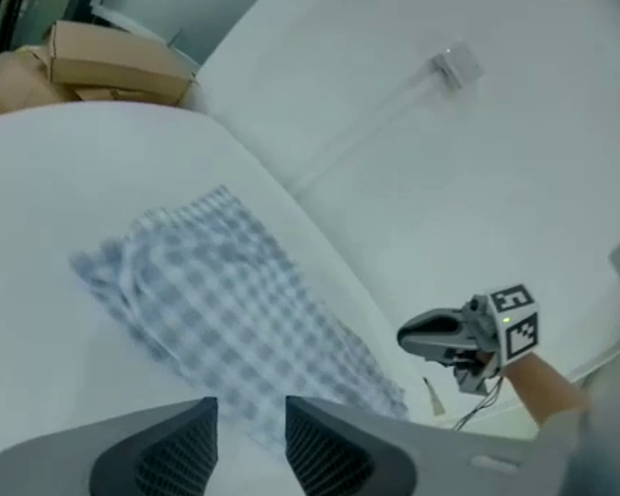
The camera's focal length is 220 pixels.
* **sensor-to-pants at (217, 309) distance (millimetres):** 175
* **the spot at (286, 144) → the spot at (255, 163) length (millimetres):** 94
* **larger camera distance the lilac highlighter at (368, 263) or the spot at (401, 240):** Not in the image.
